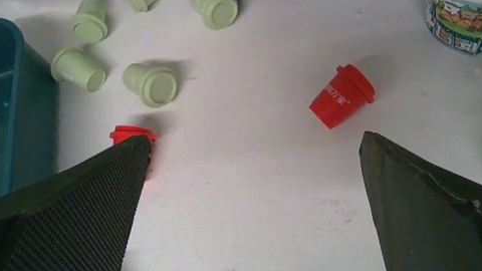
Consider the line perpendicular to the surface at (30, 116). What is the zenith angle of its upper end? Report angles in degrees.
About 80 degrees.
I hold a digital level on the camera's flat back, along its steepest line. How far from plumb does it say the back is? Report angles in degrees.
About 64 degrees.
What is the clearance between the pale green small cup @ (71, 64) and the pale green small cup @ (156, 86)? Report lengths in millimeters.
About 32 mm.
